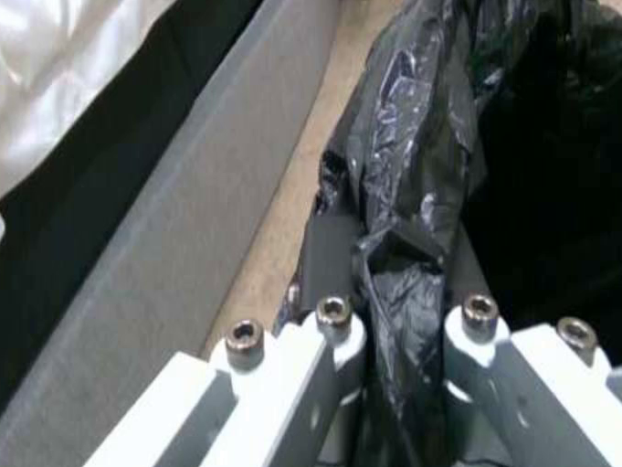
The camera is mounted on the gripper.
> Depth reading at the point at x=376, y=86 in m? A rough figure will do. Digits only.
0.12
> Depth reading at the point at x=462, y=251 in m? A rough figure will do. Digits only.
0.10
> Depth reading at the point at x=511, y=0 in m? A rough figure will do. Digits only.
0.13
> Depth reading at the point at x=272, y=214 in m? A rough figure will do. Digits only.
0.74
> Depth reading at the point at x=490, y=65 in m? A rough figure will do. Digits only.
0.13
